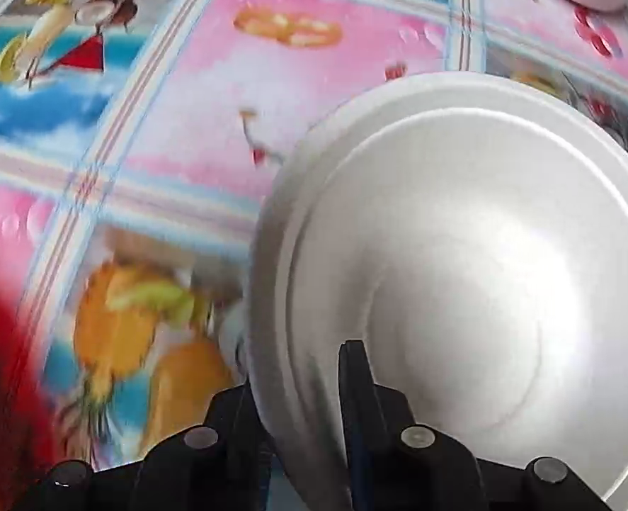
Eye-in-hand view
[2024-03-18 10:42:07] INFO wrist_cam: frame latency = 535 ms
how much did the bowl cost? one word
Unknown
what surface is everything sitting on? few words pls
a colorful fruit-print tablecloth
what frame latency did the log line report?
535 ms
Say the depth of the bright fruit-patterned cloth at (315, 59).
19.0 cm
Distance of the white foam bowl at (478, 287) from camera < 30 cm? Yes or no?
yes
Looking at this photo, what's the depth of the surface at (480, 181)?
14.6 cm
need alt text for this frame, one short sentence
A black gripper straddles the rim of a silvery-white bowl on a colorful fruit-print cloth.
